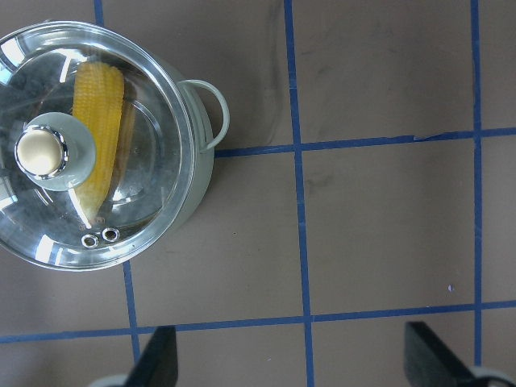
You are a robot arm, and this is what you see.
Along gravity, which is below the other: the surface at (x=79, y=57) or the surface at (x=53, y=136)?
surface at (x=79, y=57)
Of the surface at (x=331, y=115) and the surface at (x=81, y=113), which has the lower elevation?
surface at (x=331, y=115)
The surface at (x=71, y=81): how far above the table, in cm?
8.9
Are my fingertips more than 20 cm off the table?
Yes.
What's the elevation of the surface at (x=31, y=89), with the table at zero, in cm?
9.9
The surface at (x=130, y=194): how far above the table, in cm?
8.7
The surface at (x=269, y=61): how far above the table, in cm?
0.0
